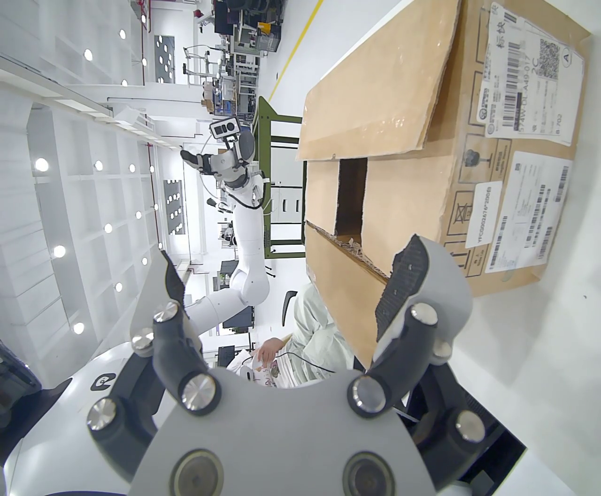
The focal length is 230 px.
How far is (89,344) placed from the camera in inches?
170.27

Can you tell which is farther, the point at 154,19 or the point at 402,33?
the point at 154,19

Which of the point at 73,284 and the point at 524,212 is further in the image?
the point at 73,284

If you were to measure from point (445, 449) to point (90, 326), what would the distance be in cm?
627.8

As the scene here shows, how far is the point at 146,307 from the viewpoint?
84mm

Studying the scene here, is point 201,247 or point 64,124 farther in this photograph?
point 201,247

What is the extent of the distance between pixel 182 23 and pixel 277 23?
3642mm

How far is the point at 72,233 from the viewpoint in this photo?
4.180m

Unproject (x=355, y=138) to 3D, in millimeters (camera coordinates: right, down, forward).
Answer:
(64, -102, 225)

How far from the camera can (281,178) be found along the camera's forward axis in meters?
2.029

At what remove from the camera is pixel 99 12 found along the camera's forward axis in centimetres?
405.3

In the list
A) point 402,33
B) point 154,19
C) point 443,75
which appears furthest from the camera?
point 154,19

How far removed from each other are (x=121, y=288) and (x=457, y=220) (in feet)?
22.520

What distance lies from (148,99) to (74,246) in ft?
11.185

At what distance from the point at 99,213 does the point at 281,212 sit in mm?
4943

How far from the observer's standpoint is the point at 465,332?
0.979 ft

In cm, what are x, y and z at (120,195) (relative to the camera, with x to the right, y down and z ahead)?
(-426.7, -107.7, 543.3)

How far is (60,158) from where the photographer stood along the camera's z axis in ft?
12.966

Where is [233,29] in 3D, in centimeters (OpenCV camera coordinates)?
(-86.3, -311.5, 313.9)

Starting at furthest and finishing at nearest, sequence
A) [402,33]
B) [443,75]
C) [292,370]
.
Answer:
1. [292,370]
2. [402,33]
3. [443,75]

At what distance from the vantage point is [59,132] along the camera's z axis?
3911mm

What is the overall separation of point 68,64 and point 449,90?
6395 millimetres

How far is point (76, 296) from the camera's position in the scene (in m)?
4.281
